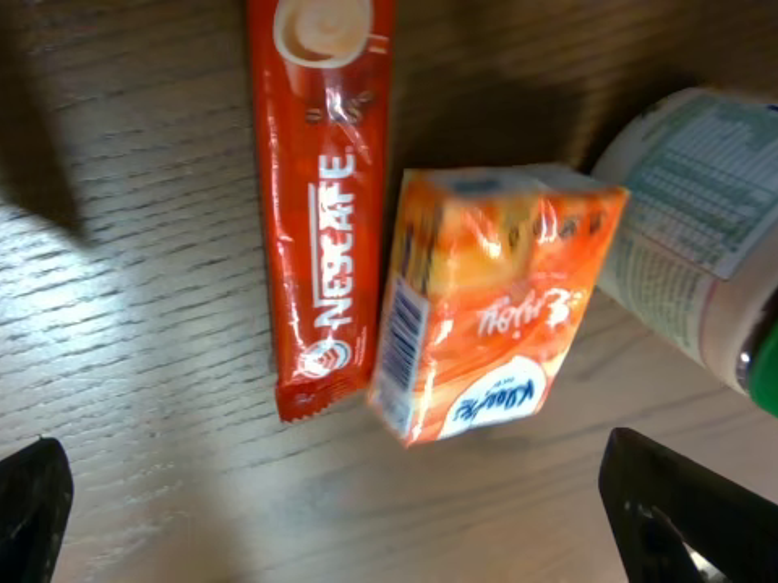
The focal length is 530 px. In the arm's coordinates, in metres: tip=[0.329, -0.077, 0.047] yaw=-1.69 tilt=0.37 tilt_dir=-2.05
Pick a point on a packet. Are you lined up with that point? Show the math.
Packet: at (504, 232)
Where the gripper would land: (252, 310)
Gap right in the image ~ 0.051 m
Gap up in the image ~ 0.030 m
Image right, in the arm's axes = (cos(yaw), sin(yaw)) = (cos(-1.69), sin(-1.69)) = (-0.119, -0.993)
Image up, in the arm's axes = (-sin(yaw), cos(yaw)) = (0.993, -0.119)
Move = gap right * image right + gap up * image up = 0.051 * (-0.119, -0.993) + 0.030 * (0.993, -0.119) = (0.024, -0.054) m
Target = tip + move = (0.329, -0.077) + (0.024, -0.054) = (0.353, -0.131) m
Distance to move = sqrt(0.024**2 + (-0.054)**2) = 0.059 m
Lined up (within 0.02 m)? 0.059 >= 0.02, so no
